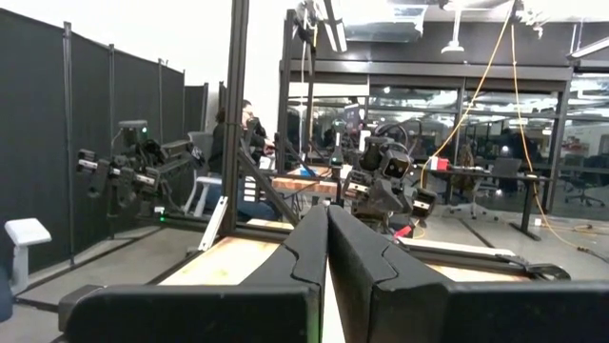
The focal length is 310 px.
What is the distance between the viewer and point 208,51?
3.895 meters

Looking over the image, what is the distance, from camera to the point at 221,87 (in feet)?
13.107

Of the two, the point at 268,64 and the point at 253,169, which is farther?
the point at 268,64

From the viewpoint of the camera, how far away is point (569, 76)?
158.81 inches

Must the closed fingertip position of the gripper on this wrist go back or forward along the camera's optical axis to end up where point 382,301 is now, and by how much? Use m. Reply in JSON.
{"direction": "back", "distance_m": 0.053}

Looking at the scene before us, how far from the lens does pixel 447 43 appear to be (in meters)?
4.368

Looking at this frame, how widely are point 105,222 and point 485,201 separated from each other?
181.94 inches

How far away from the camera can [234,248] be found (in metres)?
0.745

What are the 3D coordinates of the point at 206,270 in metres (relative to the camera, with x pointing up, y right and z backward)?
(-0.202, -0.194, -0.619)

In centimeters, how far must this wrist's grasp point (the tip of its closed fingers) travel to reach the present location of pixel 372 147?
55.4

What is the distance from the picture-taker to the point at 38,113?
208.6 centimetres

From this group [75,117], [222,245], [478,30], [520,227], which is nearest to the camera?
[222,245]

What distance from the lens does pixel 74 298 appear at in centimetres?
40.0

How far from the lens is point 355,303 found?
7.2 centimetres

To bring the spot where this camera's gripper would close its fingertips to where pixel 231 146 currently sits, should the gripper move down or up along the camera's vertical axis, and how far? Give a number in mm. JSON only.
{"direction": "up", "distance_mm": 78}

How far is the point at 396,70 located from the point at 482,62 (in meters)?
1.164

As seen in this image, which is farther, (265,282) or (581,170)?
(581,170)

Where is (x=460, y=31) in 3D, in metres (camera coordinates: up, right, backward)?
(1.933, 2.217, -4.319)

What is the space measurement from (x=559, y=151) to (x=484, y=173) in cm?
142.9

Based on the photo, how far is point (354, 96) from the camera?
4777mm

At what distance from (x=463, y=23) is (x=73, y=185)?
4.984 metres

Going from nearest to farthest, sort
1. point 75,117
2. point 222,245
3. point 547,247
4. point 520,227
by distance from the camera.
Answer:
1. point 222,245
2. point 75,117
3. point 547,247
4. point 520,227

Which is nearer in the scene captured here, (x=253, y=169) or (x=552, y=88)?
(x=253, y=169)

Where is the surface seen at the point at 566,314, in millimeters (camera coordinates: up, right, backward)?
(-16, 29, -34)

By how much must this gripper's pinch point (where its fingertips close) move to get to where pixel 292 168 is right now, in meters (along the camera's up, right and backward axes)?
(0.028, -0.092, -2.376)

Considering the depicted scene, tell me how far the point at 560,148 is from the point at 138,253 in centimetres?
524.0

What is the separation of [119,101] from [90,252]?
1.344 m
